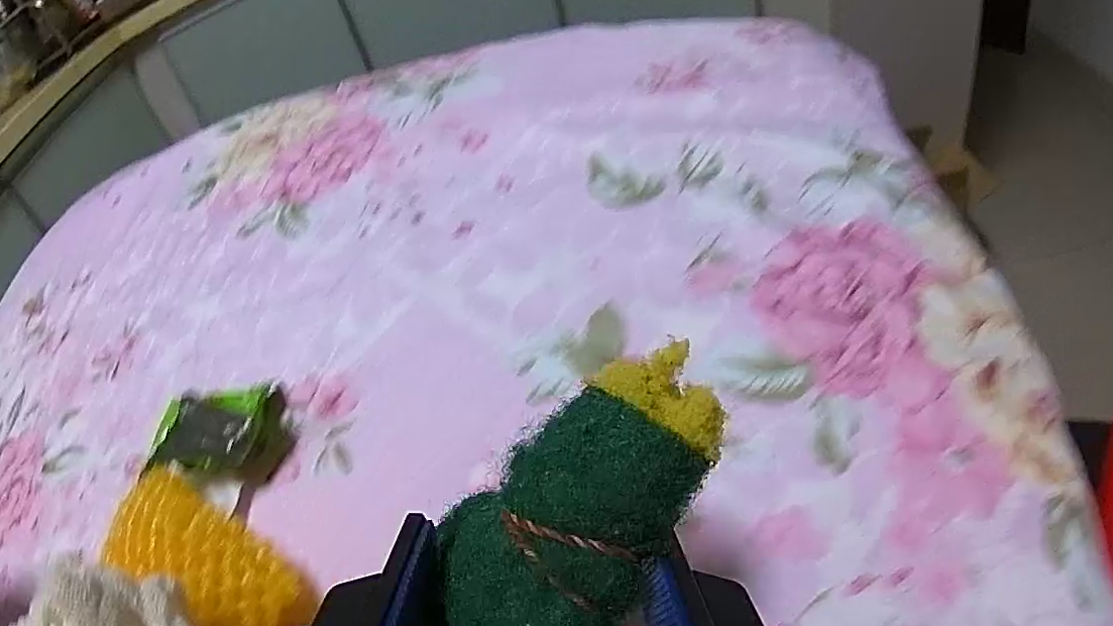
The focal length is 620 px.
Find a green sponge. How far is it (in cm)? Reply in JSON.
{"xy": [563, 556], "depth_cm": 9.5}
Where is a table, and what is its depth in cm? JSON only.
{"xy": [442, 243], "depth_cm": 26.7}
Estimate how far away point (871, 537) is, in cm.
14.7
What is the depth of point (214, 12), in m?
0.873
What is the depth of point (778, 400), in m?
0.180
